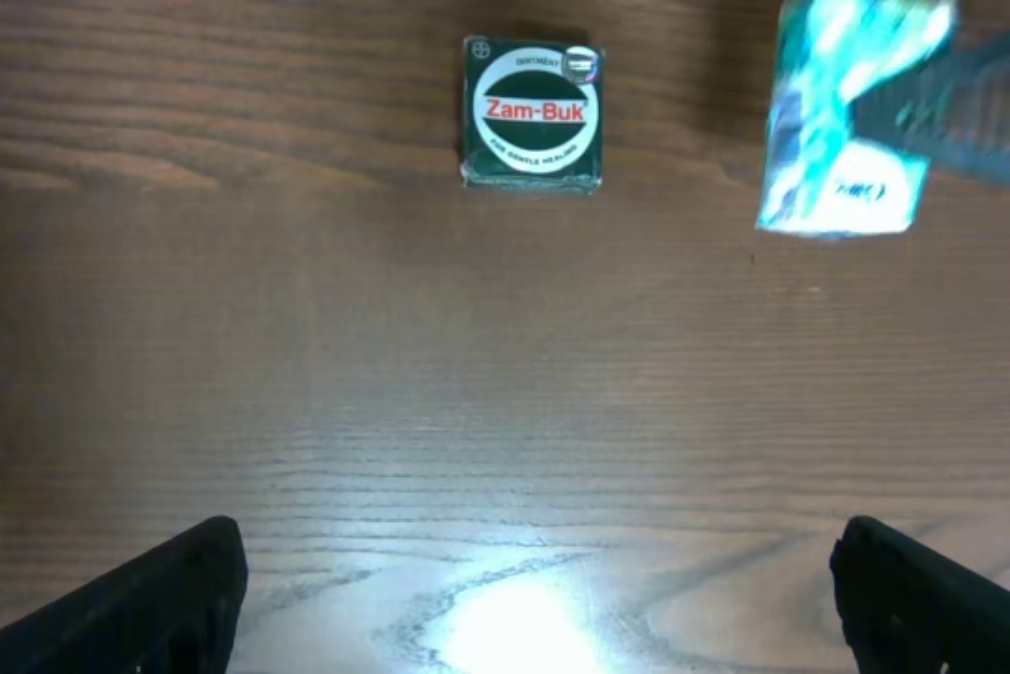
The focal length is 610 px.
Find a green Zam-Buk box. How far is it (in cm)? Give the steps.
Position in the image: (533, 81)
Edge pixels: (530, 190), (535, 44)
Size in pixels = √((535 − 530)² + (190 − 44)²) = 146 px
True size ≈ 6.5 cm
Depth = focal length × true size / size in pixels = 610 × 6.5 / 146 = 27.2 cm
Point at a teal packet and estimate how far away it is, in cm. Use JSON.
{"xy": [844, 186], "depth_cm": 20.8}
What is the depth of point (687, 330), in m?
0.306
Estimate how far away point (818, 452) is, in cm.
31.7
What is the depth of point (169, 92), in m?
0.274
